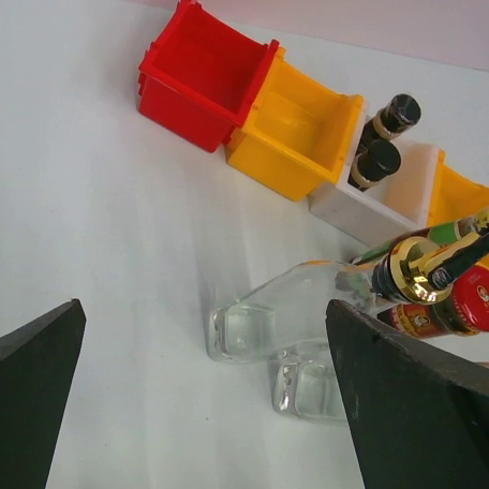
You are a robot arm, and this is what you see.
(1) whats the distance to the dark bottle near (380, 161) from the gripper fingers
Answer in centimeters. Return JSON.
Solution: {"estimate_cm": 37.3}
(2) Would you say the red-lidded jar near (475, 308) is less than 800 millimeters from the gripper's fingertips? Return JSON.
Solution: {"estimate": true}
